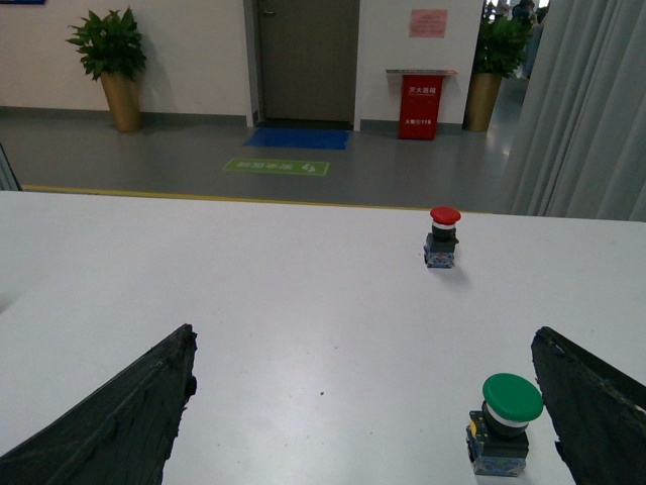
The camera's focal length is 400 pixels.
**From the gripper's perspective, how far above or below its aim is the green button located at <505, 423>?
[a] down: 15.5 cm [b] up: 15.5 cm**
[a]

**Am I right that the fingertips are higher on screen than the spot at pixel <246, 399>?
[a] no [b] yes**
[b]

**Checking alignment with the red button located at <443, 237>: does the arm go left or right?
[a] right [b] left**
[a]

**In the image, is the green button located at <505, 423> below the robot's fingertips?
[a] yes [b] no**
[a]

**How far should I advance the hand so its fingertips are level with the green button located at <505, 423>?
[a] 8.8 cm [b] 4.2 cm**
[a]

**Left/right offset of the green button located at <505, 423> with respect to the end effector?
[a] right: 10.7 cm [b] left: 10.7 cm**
[a]

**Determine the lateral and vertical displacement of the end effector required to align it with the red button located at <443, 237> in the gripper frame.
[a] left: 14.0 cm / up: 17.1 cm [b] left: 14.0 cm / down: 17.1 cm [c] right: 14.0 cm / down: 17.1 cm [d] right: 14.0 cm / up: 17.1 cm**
[c]

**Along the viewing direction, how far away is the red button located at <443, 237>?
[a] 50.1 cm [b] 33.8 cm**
[a]

